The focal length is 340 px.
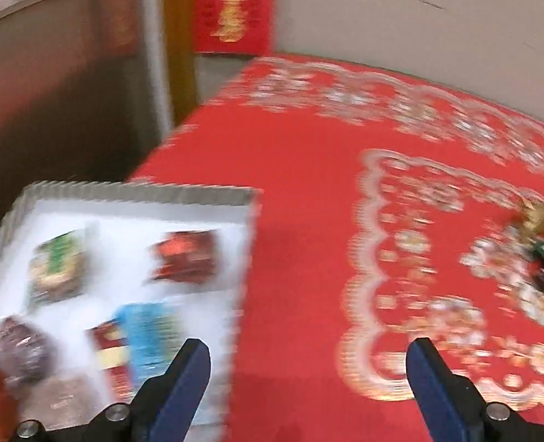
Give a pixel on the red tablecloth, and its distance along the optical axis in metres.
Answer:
[313,223], 0.287 metres

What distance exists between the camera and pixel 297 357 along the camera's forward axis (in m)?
0.202

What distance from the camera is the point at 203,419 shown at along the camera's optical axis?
16.5 centimetres

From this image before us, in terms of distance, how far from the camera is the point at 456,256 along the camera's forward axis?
263mm

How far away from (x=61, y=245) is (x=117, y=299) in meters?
0.065

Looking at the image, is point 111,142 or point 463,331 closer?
point 463,331

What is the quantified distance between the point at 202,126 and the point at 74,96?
0.247 m

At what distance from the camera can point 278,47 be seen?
0.623m

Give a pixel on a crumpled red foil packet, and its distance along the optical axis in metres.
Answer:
(184, 256), 0.207 metres

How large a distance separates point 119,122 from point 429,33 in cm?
60.1

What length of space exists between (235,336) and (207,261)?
5.3 cm

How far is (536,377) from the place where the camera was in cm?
17.9

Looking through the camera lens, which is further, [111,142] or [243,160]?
[111,142]

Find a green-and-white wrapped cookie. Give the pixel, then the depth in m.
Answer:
(59, 265), 0.218 m

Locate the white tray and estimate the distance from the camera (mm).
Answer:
(234, 273), 242 mm

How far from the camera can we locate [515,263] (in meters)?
0.259

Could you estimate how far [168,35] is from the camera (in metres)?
0.578

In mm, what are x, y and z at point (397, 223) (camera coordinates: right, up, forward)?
(111, -1, 289)

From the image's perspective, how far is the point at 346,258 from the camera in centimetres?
25.9

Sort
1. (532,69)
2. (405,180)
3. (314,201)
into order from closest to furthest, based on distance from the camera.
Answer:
(314,201), (405,180), (532,69)

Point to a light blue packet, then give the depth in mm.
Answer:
[148,333], 180 mm

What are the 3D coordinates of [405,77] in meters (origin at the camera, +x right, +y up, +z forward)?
(0.243, 0.278, 0.569)
